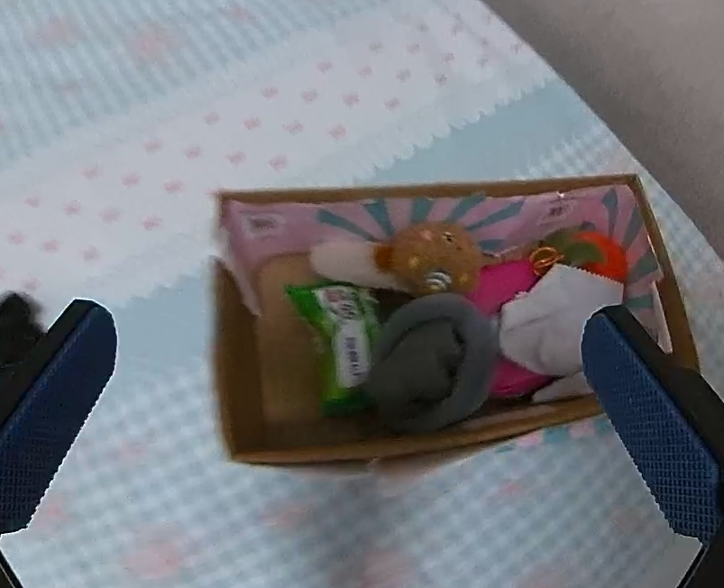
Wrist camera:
lens-to-brown plush toy at [433, 261] distance: 38.7cm
camera-to-cardboard box at [446, 319] distance: 36.5cm
measured depth of the rolled grey sock at [428, 360]: 36.1cm
depth order the white cloth at [545, 324] vs pixel [385, 134] - farther: pixel [385, 134]
